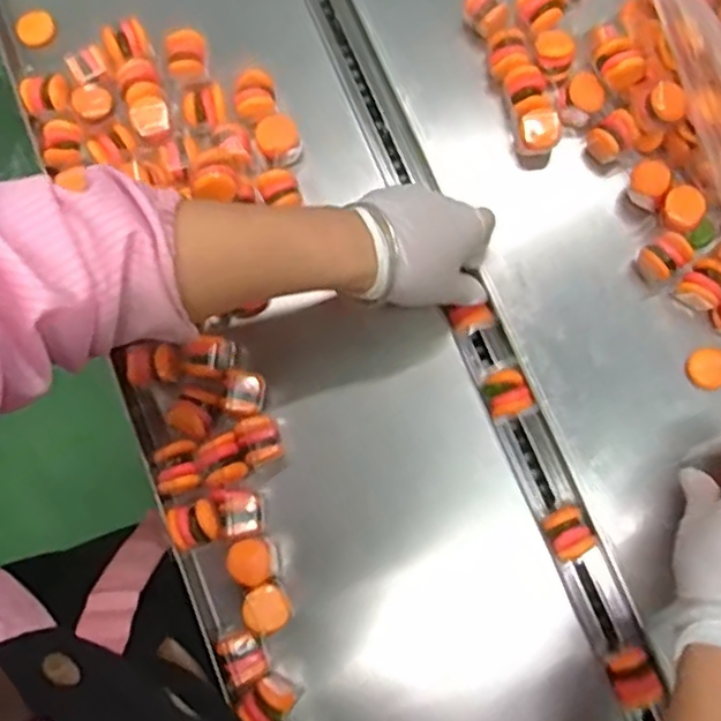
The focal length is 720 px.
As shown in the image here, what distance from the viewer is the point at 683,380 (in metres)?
0.498

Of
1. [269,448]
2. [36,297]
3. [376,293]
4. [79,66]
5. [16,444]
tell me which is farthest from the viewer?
[16,444]

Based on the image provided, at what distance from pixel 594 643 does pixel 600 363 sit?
196 mm

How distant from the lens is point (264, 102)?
522mm

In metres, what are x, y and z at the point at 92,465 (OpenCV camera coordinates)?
(-0.512, 0.200, 1.423)

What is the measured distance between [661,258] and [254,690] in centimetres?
39.6

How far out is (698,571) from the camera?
38.3 cm

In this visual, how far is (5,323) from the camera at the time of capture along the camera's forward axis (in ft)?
1.131

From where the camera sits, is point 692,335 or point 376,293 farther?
point 692,335

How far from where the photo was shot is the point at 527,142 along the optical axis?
0.509 metres

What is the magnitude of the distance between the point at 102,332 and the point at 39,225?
0.061 metres

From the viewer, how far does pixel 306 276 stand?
0.410m

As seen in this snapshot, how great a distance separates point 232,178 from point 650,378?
0.325 m

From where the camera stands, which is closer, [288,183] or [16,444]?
[288,183]

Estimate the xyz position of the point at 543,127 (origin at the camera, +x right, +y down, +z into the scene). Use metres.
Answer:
(0.132, -0.168, 0.504)

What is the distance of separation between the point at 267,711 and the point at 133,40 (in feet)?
1.576

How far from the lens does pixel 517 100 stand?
51.4cm

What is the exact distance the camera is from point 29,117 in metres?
0.547

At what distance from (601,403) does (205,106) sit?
35.7 centimetres

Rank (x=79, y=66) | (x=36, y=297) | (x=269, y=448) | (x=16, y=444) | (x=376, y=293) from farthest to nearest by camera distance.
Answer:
(x=16, y=444), (x=79, y=66), (x=269, y=448), (x=376, y=293), (x=36, y=297)

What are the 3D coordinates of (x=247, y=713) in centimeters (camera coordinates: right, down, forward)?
(-7.1, 22.3, 47.0)

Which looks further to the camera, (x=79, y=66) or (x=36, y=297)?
(x=79, y=66)

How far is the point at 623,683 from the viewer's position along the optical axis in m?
0.476
